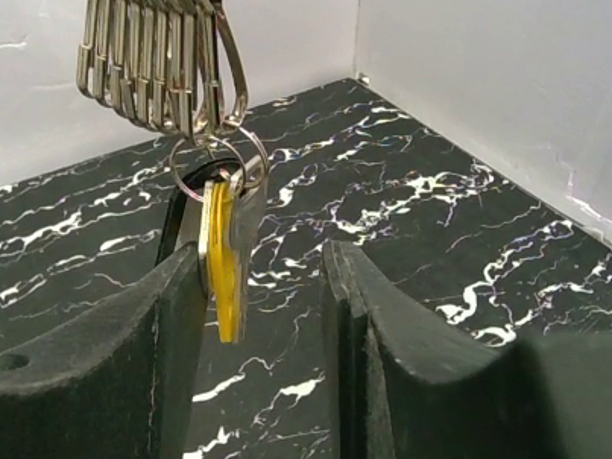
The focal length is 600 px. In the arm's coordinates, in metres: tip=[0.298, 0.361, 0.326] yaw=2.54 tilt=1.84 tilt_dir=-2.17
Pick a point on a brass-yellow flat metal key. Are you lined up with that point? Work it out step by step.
Brass-yellow flat metal key: pixel (220, 254)
Spot straight below the gripper: (263, 250)
Offset right in the image ≈ -0.009 m
Offset up in the image ≈ -0.008 m
Image right, in the arm's axes = (cos(yaw), sin(yaw)) = (cos(2.54), sin(2.54)) = (-0.824, 0.566)
Image up, in the arm's axes = (-sin(yaw), cos(yaw)) = (-0.566, -0.824)
Move = offset right * image right + offset up * image up = -0.009 * (-0.824, 0.566) + (-0.008) * (-0.566, -0.824) = (0.012, 0.001) m
New position = tip + move = (0.298, 0.361) + (0.012, 0.001) = (0.310, 0.362) m
Length of the move = sqrt(0.012^2 + 0.001^2) = 0.012 m
Lined up (within 0.02 m)? 0.012 < 0.02, so yes
